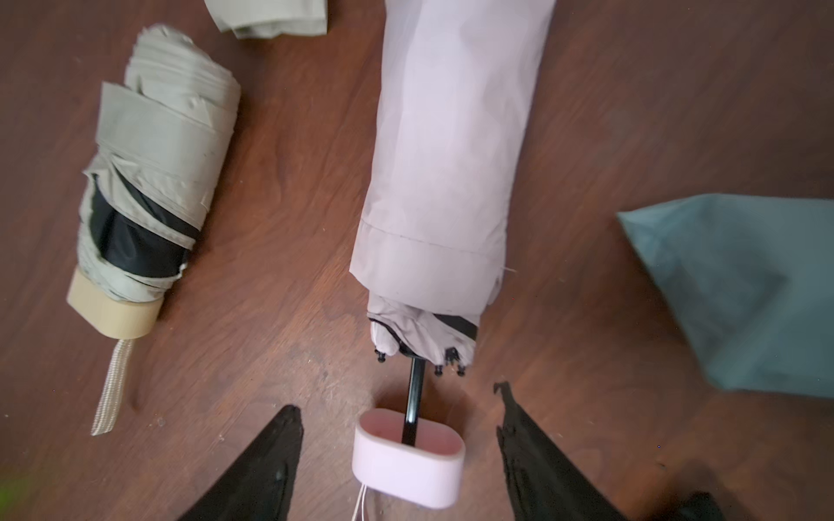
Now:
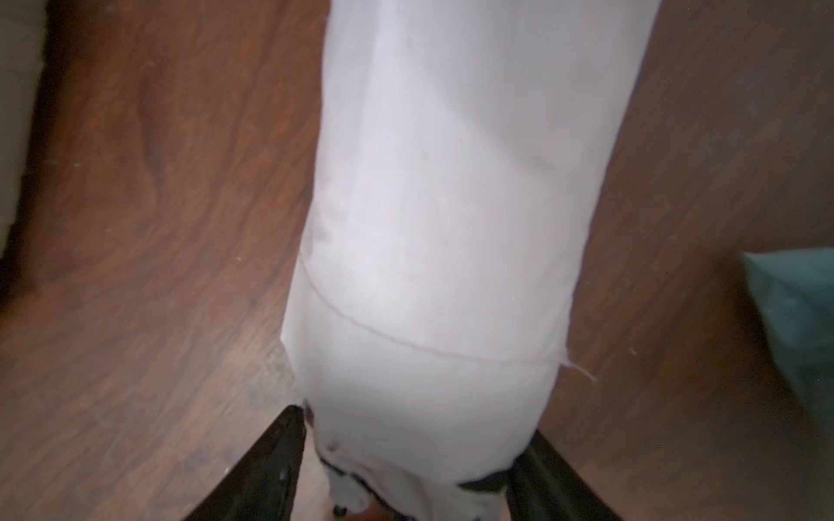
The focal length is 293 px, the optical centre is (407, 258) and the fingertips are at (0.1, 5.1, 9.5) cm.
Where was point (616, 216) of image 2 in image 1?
[543, 196]
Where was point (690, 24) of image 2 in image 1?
[578, 86]
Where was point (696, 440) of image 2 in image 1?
[610, 340]
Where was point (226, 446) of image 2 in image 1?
[311, 344]
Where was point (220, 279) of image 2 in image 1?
[312, 241]
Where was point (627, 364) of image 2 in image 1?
[558, 288]
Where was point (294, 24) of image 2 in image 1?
[358, 103]
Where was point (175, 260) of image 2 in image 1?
[288, 231]
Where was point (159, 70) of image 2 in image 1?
[287, 131]
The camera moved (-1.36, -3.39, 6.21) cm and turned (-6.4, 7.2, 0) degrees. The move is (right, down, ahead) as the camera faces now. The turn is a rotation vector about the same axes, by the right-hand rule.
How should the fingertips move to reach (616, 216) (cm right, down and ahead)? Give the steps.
In image 1: (543, 196)
Lens distortion: small
Without the rotation = (543, 196) rotated by (6.4, -7.2, 0) degrees = (504, 165)
Disparity in x = 504 − 616 = -112 px
Pixels from centre = 504 − 407 = 97 px
Depth = (focal length × move right − pixels from centre × move ahead) ÷ disparity = (293 × (-1.36) − 97 × 6.21) ÷ (-112) = (-398.48 − 602.37) ÷ (-112) = -1000.85 ÷ (-112) = 8.9 cm
Right of the camera = (x − centre x) × depth ÷ focal length = (616 − 407) × 8.9 ÷ 293 = 6.3 cm
Down from the camera = (y − centre y) × depth ÷ focal length = (216 − 258) × 8.9 ÷ 293 = -1.3 cm
Offset = (right, down, depth) − fingertips = (6.3, -1.3, 8.9) − (0.1, 5.1, 9.5) = (6.2, -6.4, -0.6) cm
Would the fingertips close on that exact spot? no
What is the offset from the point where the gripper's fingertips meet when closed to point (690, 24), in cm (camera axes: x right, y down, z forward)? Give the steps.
In image 1: (578, 86)
Lens distortion: small
Without the rotation = (578, 86) rotated by (6.4, -7.2, 0) degrees = (542, 52)
Disparity in x = 542 − 690 = -148 px
Pixels from centre = 542 − 407 = 135 px
Depth = (focal length × move right − pixels from centre × move ahead) ÷ disparity = (293 × (-1.36) − 135 × 6.21) ÷ (-148) = (-398.48 − 838.35) ÷ (-148) = -1236.83 ÷ (-148) = 8.4 cm
Right of the camera ≈ 8.2 cm
Down from the camera ≈ -6.3 cm
Offset = (right, down, depth) − fingertips = (8.2, -6.3, 8.4) − (0.1, 5.1, 9.5) = (8.1, -11.4, -1.1) cm
Would the fingertips close on that exact spot? no
